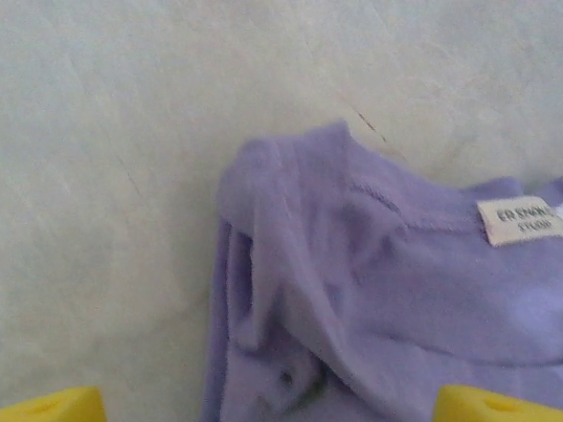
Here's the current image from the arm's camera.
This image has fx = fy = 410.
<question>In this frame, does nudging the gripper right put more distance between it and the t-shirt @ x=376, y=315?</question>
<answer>No.</answer>
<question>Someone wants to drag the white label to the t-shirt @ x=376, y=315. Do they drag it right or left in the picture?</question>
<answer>left</answer>
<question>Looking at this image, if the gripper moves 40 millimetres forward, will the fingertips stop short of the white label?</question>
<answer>Yes.</answer>
